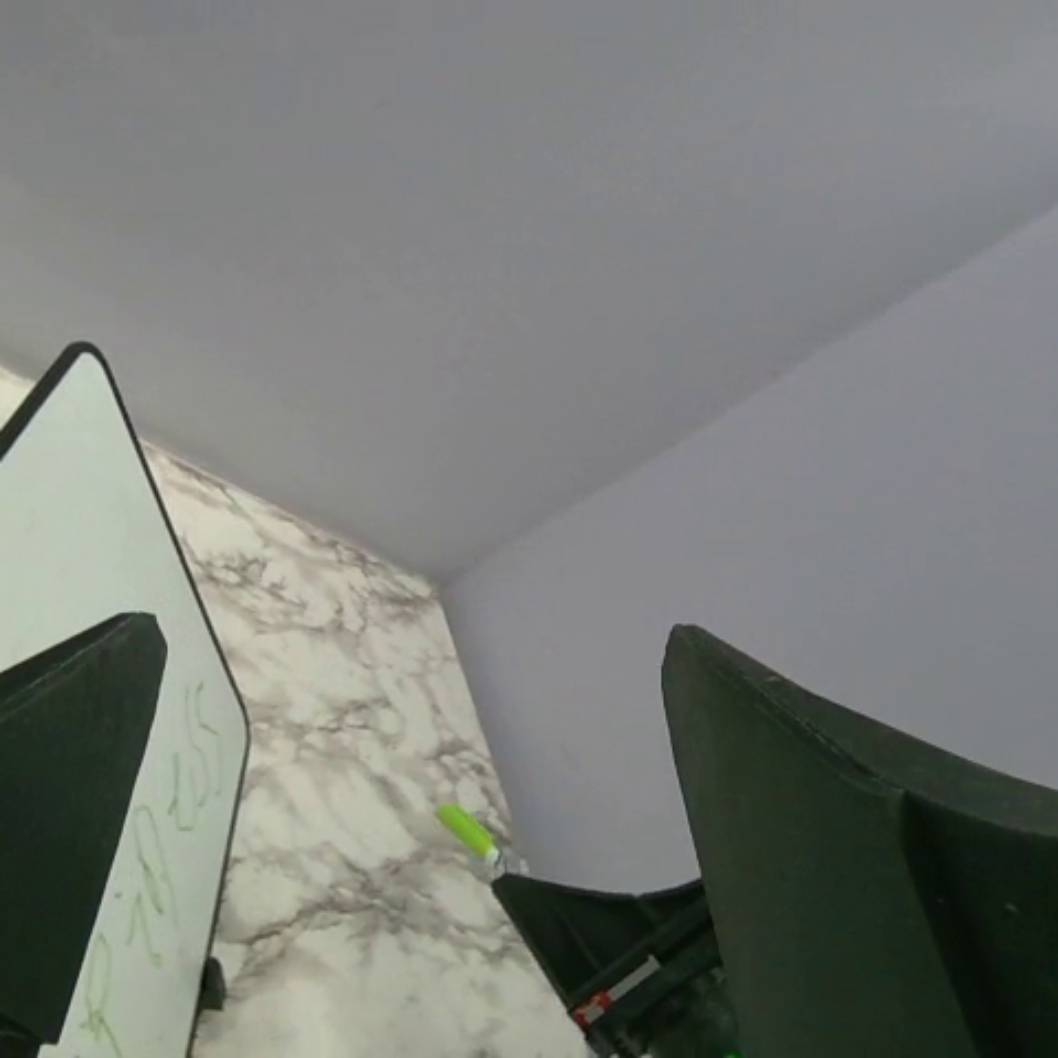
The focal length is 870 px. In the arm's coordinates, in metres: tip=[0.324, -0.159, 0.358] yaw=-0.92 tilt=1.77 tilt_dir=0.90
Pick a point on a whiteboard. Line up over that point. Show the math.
Whiteboard: pixel (51, 541)
Where the gripper would land: left of the picture
Offset right in the picture ≈ -0.023 m (measured parallel to the ground, though from here the point appears right of the landing spot)
Offset up in the picture ≈ 0.190 m
Picture right, in the arm's axes = (cos(yaw), sin(yaw)) = (cos(-0.92), sin(-0.92)) = (0.606, -0.796)
Picture up, in the arm's axes = (-sin(yaw), cos(yaw)) = (0.796, 0.606)
Move = offset right × picture right + offset up × picture up = -0.023 × (0.606, -0.796) + 0.190 × (0.796, 0.606) = (0.137, 0.133) m
Goal = tip + move = (0.324, -0.159) + (0.137, 0.133) = (0.461, -0.026) m
Distance to move = √(0.137² + 0.133²) = 0.191 m
Lined up already (within 0.02 m)? 0.191 ≥ 0.02, so no
